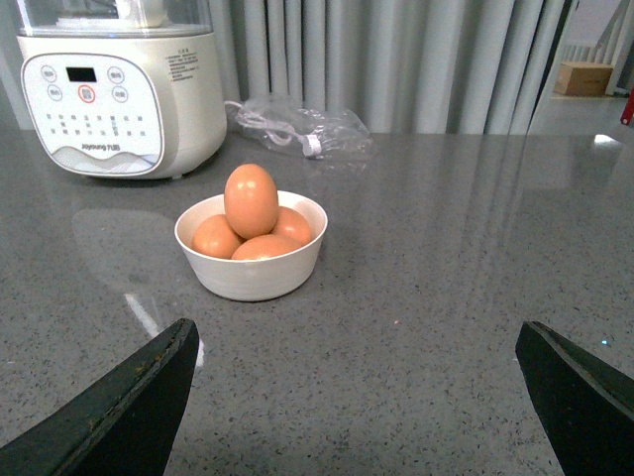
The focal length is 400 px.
Operator: What planar nudge makes the fingers point straight at the white kitchen appliance @ x=119, y=90? No need to be exact. Tell me briefly.
Robot: 218 millimetres left and 2 millimetres up, roughly.
Operator: Quick sanity check: is the topmost egg @ x=251, y=199 closer than 400 millimetres to the end effector tips?
Robot: yep
Operator: How far should the hand move laterally to line up with the white bowl @ x=253, y=272? No need to be exact. Tell me briefly.
Robot: 53 millimetres left or so.
Operator: How far ahead, along the approach direction, is the white bowl @ x=253, y=272 from the gripper fingers? No need to be exact. Tell me briefly.
Robot: 149 millimetres forward.
